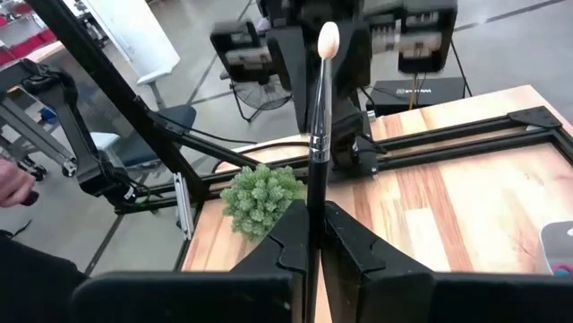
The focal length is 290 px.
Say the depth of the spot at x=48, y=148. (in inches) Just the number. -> 111.7
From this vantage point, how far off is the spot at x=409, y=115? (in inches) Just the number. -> 27.3
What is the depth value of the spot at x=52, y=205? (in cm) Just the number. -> 280.4
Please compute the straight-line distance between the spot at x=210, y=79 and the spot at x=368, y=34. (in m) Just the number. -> 3.602
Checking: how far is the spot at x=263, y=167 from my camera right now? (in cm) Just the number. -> 52.2
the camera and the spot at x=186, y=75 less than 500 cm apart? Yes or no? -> Yes.
